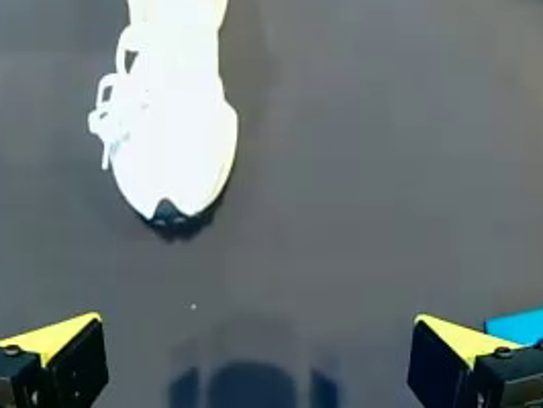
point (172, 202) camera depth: 29.8 cm
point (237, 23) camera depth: 41.4 cm
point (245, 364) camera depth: 31.7 cm
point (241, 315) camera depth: 32.9 cm
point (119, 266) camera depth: 33.6 cm
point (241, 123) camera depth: 37.9 cm
